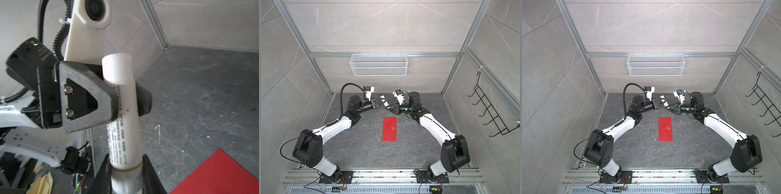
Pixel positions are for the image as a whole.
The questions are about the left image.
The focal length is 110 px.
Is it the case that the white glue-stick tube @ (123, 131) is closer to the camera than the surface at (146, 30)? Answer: Yes
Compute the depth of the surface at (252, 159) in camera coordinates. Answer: 236 millimeters
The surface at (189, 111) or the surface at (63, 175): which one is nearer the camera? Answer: The surface at (189, 111)
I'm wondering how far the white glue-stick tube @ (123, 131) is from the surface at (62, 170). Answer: 503 millimeters
